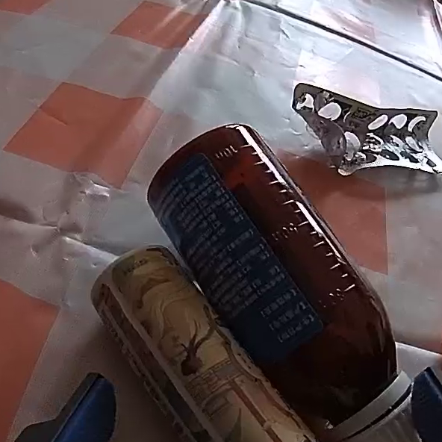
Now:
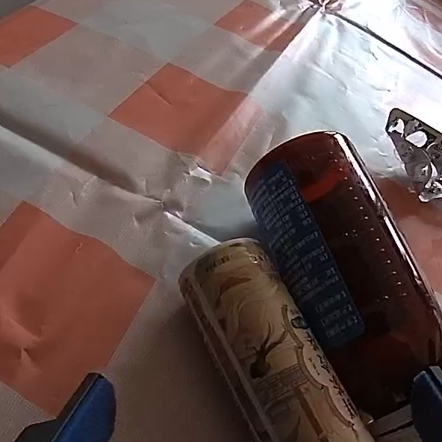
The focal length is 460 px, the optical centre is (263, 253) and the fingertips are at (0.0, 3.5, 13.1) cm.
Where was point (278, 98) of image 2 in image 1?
[179, 96]
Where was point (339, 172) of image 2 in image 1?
[245, 164]
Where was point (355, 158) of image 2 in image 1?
[259, 146]
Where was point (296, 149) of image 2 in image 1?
[200, 148]
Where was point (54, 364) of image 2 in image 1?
out of view
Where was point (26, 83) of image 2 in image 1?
out of view
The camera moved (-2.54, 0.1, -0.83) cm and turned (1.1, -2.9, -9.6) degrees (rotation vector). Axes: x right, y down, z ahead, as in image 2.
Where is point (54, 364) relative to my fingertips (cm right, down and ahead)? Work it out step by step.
Match in image 1: out of view, so can't triangulate
Estimated depth ≈ 11.9 cm
Right of the camera ≈ -6.0 cm
Down from the camera ≈ 3.2 cm
From the fingertips = (right, down, depth) - fingertips = (-6.0, 3.2, 11.9) - (0.0, 3.5, 13.1) = (-6.0, -0.3, -1.2) cm
Is that point where the fingertips would close? no
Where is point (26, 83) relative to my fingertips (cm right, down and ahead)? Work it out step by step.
Match in image 1: out of view, so can't triangulate
Estimated depth ≈ 17.2 cm
Right of the camera ≈ -10.4 cm
Down from the camera ≈ -7.5 cm
From the fingertips = (right, down, depth) - fingertips = (-10.4, -7.5, 17.2) - (0.0, 3.5, 13.1) = (-10.4, -11.0, 4.1) cm
Is that point where the fingertips would close? no
